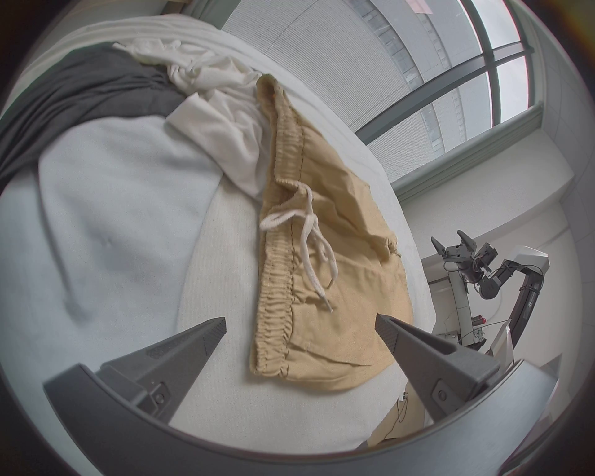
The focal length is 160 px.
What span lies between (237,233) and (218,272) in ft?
0.131

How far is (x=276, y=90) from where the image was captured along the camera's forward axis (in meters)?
0.143

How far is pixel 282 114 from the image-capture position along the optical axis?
14.2cm

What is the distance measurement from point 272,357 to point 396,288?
0.384m

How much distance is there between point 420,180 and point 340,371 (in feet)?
6.795

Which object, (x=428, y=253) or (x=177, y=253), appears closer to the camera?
(x=177, y=253)

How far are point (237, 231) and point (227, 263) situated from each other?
0.032 metres

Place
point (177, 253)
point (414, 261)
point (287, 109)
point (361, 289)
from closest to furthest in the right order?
point (177, 253)
point (287, 109)
point (361, 289)
point (414, 261)

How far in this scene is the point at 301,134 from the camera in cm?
15.0

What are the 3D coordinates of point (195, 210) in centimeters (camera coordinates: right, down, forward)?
(-8.1, -2.2, 11.4)

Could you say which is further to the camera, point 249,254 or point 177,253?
point 249,254

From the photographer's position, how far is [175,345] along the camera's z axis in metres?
0.047

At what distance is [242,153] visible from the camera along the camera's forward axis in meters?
0.135

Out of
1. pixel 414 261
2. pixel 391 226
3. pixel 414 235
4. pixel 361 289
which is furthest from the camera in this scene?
pixel 414 235

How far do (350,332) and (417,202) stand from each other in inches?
85.83

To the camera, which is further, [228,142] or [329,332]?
[329,332]

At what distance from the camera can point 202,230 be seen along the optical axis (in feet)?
0.386

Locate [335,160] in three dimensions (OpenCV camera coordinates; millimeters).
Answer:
(43, -86, 165)

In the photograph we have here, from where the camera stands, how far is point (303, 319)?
0.448 ft

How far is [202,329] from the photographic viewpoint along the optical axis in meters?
0.068

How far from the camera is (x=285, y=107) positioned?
14.4 cm

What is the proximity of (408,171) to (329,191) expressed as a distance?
1943 millimetres

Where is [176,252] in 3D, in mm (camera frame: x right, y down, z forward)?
(-83, 9, 94)
